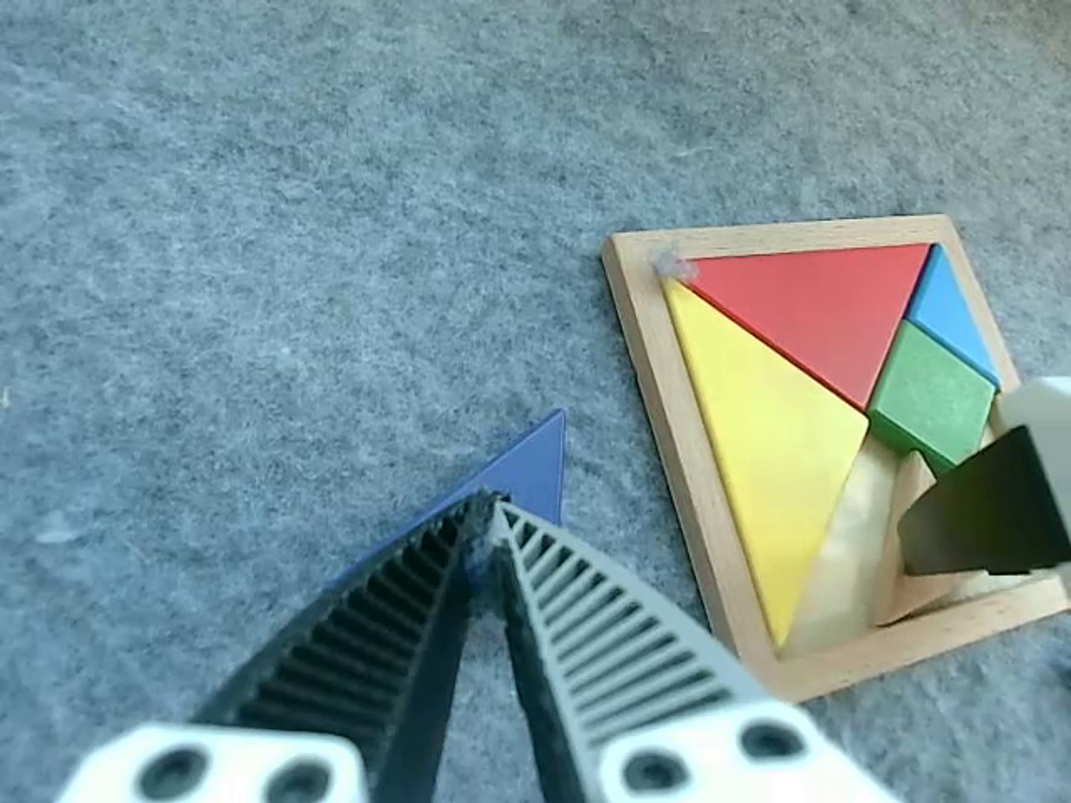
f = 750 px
Operator: will need to grip the green square near (931, 400), how wide is it
(in centimetres)
Robot: 3.1cm
Operator: Can you measure the square wooden tray near (891, 648) to the blue triangle near (939, 310)? (in centimetres)
Robot: 9.5cm
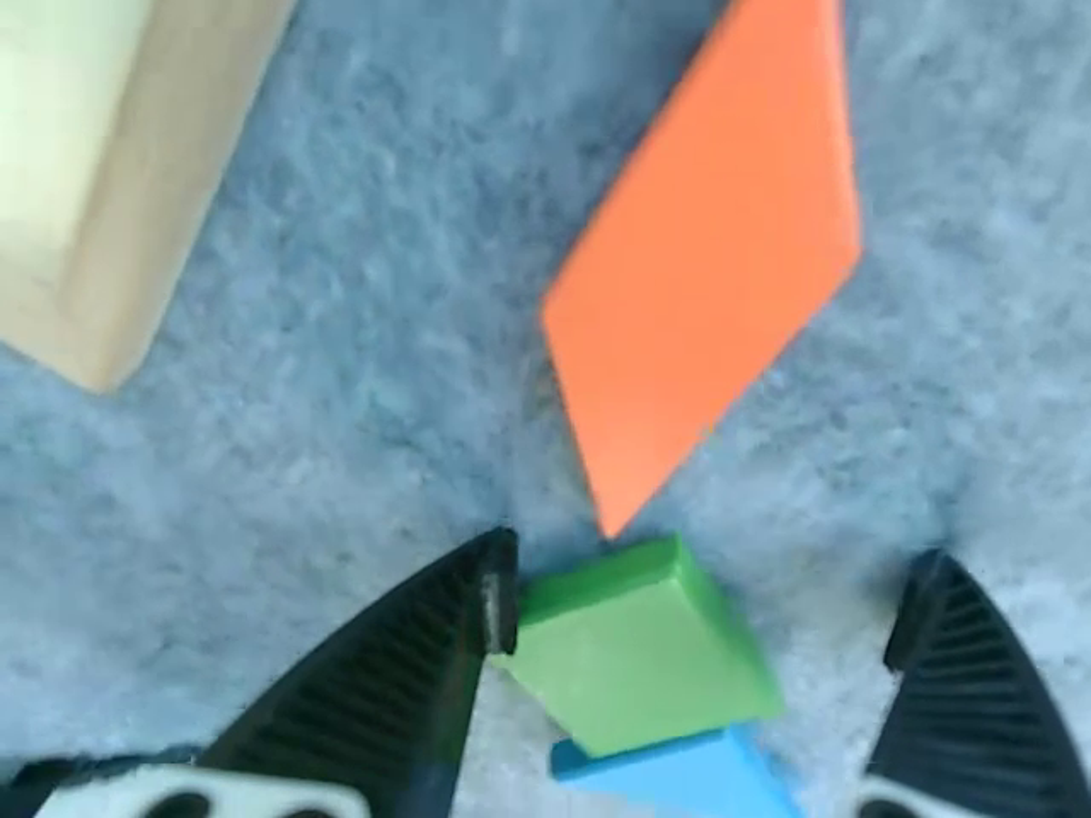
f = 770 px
Operator: Can you measure the light-blue triangle near (713, 774) to the green square near (638, 656)? (in centimetres)
Robot: 3.3cm
